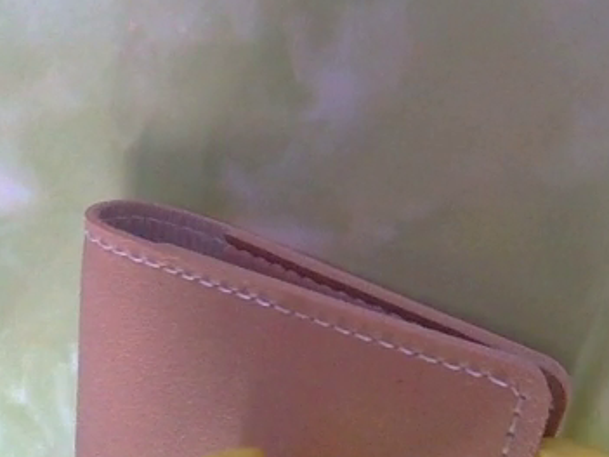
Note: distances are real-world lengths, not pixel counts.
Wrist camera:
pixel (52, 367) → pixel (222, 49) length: 8 cm
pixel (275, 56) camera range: 10 cm
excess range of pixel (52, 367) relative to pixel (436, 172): 5 cm
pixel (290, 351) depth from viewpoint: 9 cm
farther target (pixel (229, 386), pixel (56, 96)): pixel (56, 96)
